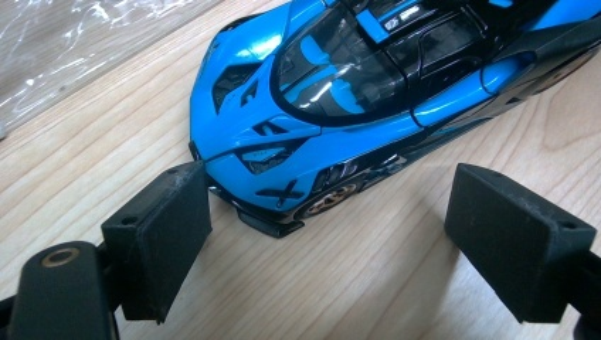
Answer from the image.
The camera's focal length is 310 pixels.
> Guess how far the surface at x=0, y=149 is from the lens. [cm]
about 11.3 cm
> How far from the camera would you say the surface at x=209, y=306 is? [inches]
about 3.7 in
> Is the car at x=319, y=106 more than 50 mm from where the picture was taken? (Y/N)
Y
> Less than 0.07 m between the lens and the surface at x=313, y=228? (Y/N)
N
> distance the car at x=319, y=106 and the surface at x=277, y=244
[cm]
about 4.7 cm
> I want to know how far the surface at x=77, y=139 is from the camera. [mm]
about 115 mm
